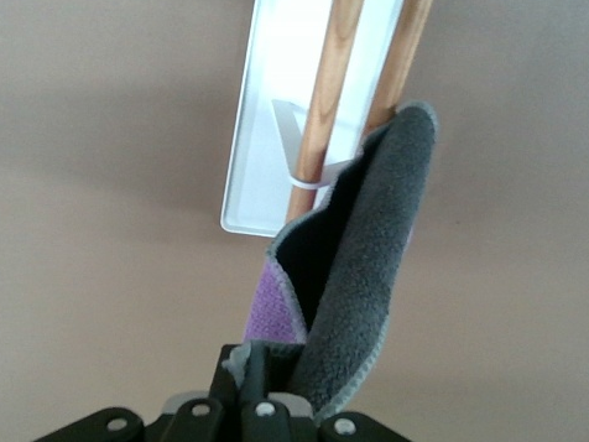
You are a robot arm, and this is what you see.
### camera to point (x=243, y=193) distance pls
Give it in cm. A rough figure will do. Format: JSON
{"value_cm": 41}

### When you look at this photo, can you tell me which of the two, point (x=327, y=77) or point (x=425, y=34), is positioned farther away from the camera that took it? Format: JSON
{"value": "point (x=425, y=34)"}

### How far away from the viewer does point (x=349, y=212) sit in cm? A rough figure will do. Format: JSON
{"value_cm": 23}

### Please determine how far apart point (x=533, y=51) and point (x=349, y=212) are. Give it in cm. A rough figure will do. Format: JSON
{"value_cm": 24}

### Point (x=243, y=193) is how far from point (x=577, y=91) in cm? A rough figure will do. Format: JSON
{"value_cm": 28}

### What distance is point (x=266, y=97) from the camera at in cm? A rough figure will do. Format: JSON
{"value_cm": 36}

### Compute the depth of point (x=533, y=51) in camera coordinates. Give it in cm. A rough figure will do. Format: JSON
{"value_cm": 37}

